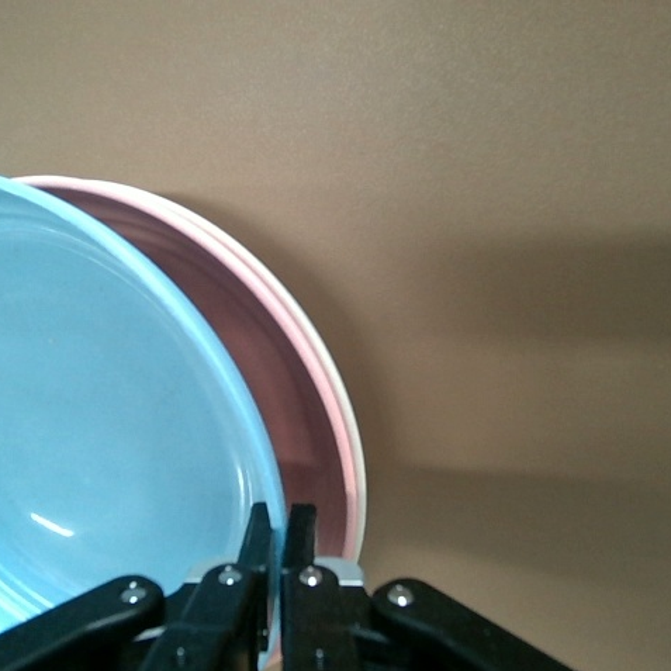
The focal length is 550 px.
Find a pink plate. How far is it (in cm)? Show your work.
Location: (317, 424)
Edges: (109, 181), (366, 499)
Apparent size = sqrt((366 - 109)**2 + (499 - 181)**2) = 409 px
Actual size ~ 12.4 cm
Depth = focal length * actual size / apparent size = 550 * 12.4 / 409 = 16.7 cm
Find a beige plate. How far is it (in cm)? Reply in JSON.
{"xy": [345, 408], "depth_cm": 16.2}
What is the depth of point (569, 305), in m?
0.163
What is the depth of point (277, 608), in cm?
13.8
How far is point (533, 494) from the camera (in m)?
0.183
